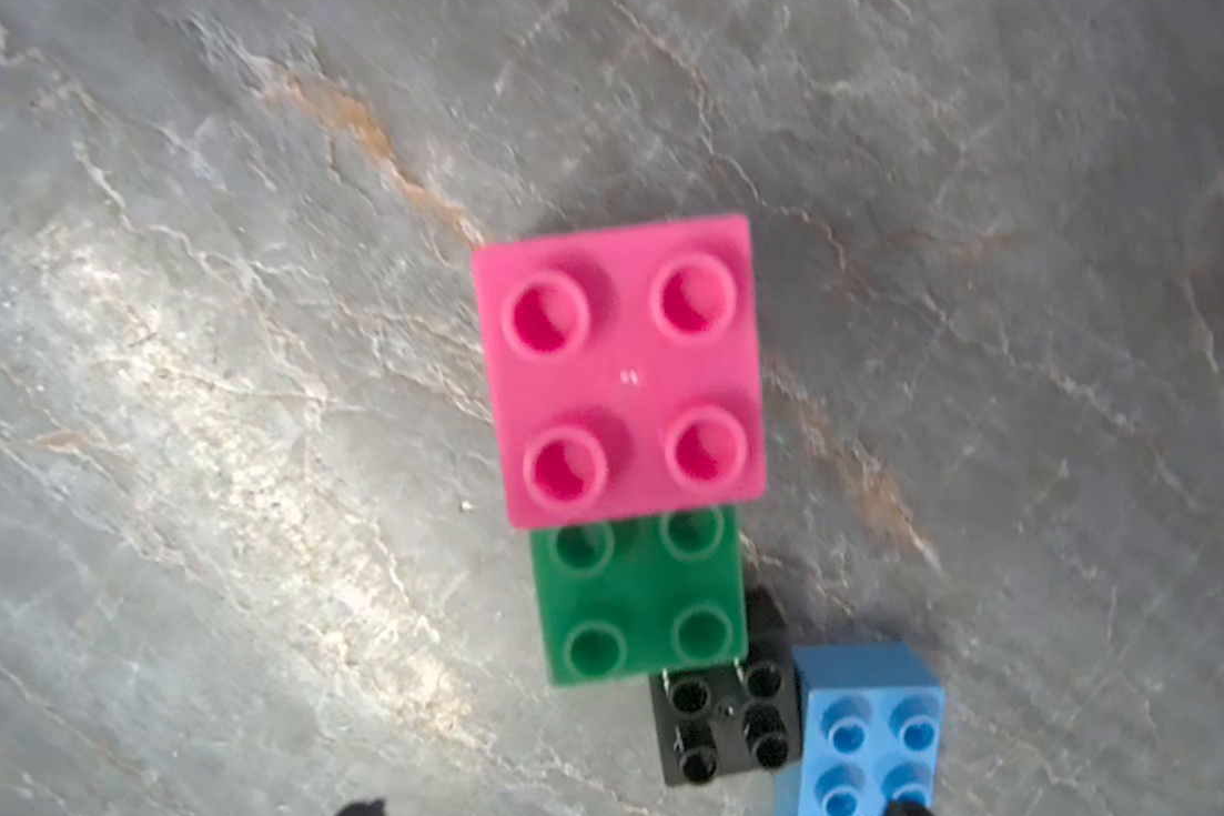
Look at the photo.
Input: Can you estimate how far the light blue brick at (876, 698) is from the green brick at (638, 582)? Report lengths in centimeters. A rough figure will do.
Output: About 9 cm
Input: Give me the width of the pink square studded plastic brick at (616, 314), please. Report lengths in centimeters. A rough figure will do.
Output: About 3 cm
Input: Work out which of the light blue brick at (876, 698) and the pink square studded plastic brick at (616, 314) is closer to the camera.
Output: The pink square studded plastic brick
